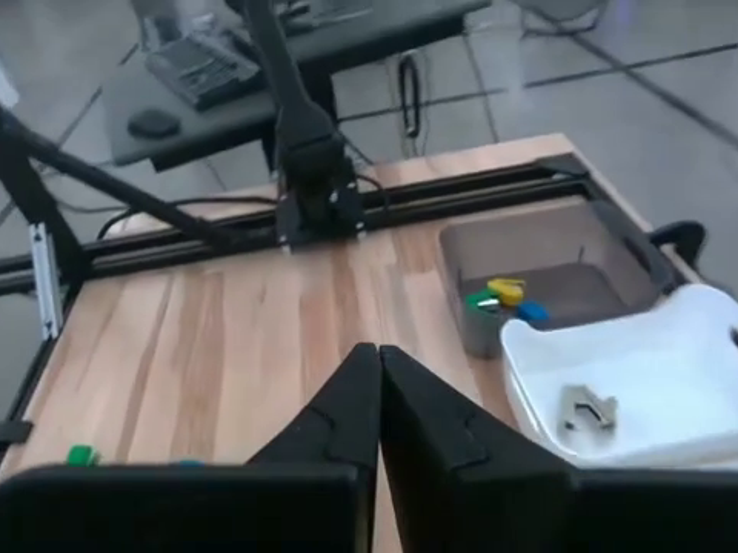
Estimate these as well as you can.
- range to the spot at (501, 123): 267.8cm
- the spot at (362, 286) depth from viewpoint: 62.5cm
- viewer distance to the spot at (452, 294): 56.7cm
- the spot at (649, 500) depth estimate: 3.7cm
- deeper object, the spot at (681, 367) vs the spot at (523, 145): the spot at (523, 145)
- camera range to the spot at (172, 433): 49.3cm
